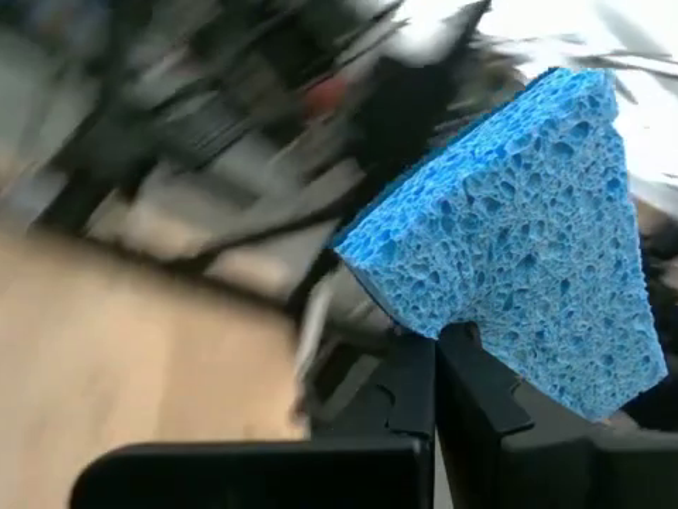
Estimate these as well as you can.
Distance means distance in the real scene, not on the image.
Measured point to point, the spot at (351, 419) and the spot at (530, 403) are 26mm apart.
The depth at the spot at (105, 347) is 601mm.
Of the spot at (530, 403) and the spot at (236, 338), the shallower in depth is the spot at (530, 403).
